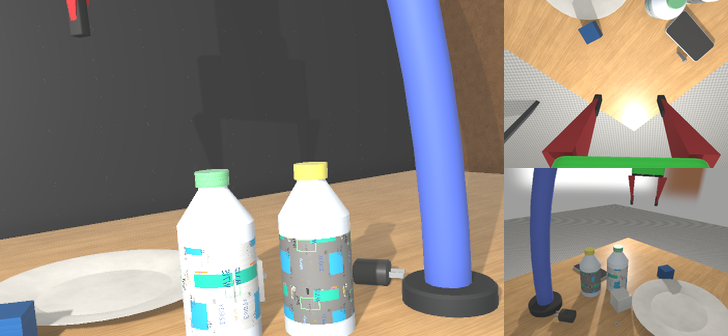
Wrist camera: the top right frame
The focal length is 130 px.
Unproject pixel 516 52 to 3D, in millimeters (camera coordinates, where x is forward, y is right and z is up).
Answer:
(431, -305, 98)

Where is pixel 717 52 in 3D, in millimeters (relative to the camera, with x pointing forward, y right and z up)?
(381, 318, 97)

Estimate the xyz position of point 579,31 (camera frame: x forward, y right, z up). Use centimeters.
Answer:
(34.4, -9.1, 13.5)

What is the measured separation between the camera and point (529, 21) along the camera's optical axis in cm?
38.3

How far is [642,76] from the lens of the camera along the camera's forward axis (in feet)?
1.44

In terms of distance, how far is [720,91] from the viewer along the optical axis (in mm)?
1345

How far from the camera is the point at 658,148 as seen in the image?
6.179ft

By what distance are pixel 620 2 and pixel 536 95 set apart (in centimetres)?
154.5

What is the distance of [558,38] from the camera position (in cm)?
39.9

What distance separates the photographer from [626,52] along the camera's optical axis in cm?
40.4

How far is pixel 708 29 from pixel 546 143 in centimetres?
225.9

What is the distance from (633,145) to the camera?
6.152ft

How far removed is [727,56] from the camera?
0.38 metres

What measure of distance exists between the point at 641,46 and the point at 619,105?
0.789ft

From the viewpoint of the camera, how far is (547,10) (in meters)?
0.36

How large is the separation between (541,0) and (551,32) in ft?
0.26
